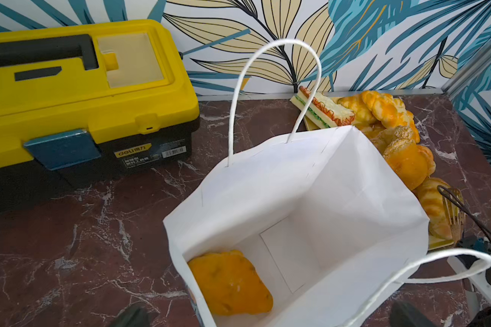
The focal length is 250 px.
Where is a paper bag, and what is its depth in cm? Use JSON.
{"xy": [308, 202], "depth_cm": 40.2}
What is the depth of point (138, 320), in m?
0.088
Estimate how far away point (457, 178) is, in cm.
64.1
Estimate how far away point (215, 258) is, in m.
0.349
